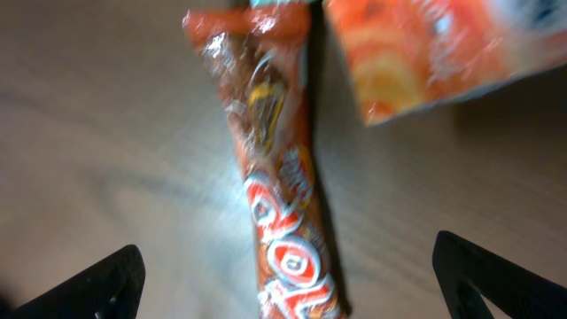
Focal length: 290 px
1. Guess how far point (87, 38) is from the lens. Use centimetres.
16.4 centimetres
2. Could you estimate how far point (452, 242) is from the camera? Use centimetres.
8.5 centimetres
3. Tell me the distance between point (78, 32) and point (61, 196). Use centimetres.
11.4 centimetres
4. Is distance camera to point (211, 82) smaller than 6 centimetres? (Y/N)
N
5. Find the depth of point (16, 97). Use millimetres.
188 millimetres
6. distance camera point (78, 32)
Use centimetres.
16.4 centimetres
